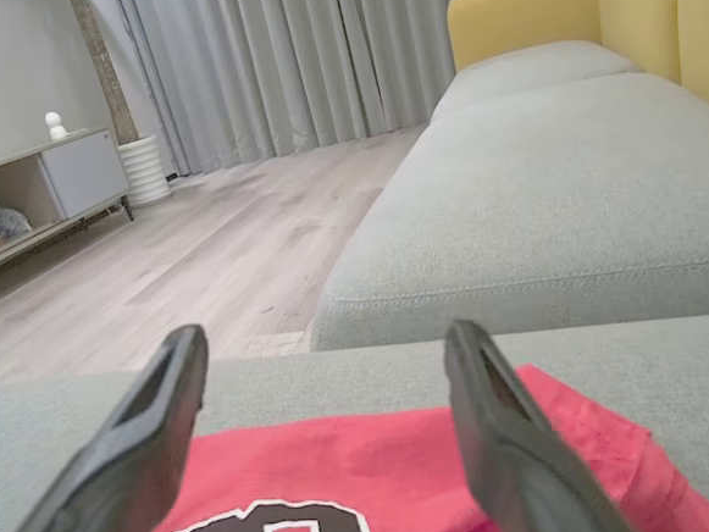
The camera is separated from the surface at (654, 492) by 0.2 m.
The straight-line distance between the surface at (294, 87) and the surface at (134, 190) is 1.2 m.
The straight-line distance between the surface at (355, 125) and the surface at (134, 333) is 2.5 m.
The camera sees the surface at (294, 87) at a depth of 3.8 m.
